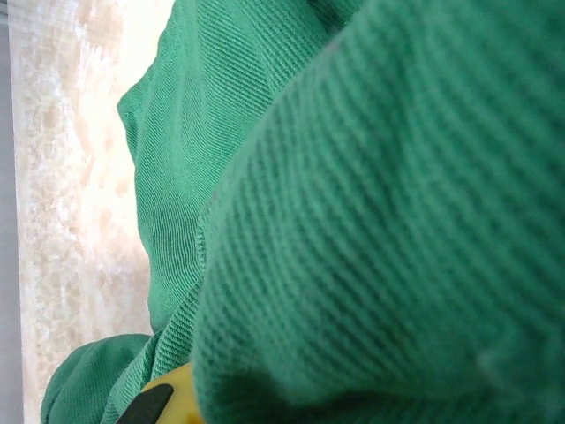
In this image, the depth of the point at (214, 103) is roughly 0.13 meters.
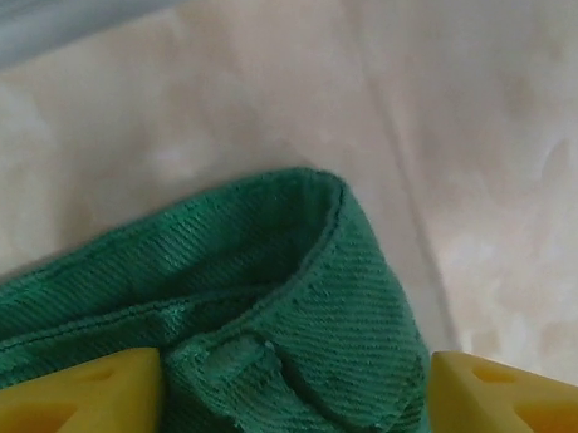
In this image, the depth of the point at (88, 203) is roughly 0.09 meters.
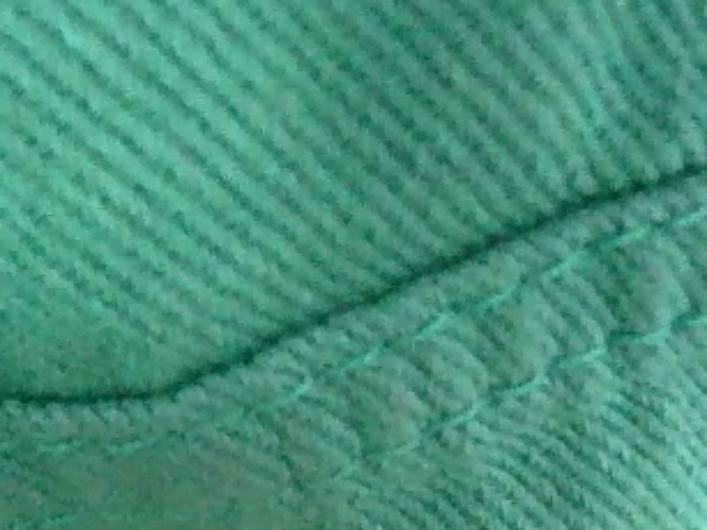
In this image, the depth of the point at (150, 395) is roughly 0.06 meters.
